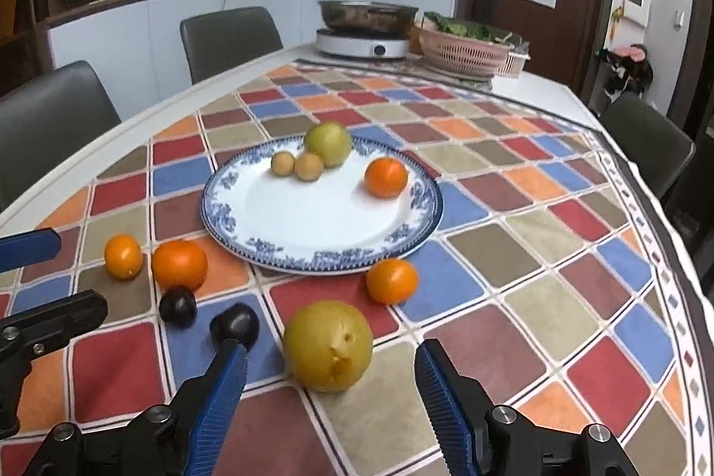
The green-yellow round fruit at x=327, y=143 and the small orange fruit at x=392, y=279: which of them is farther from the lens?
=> The green-yellow round fruit
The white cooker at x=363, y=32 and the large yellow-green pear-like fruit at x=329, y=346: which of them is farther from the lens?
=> The white cooker
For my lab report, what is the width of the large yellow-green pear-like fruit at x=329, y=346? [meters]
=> 0.047 m
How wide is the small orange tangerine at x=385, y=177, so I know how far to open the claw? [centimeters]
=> 4.1 cm
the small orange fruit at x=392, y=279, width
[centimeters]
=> 3.6 cm
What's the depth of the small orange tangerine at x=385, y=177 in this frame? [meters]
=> 0.308 m
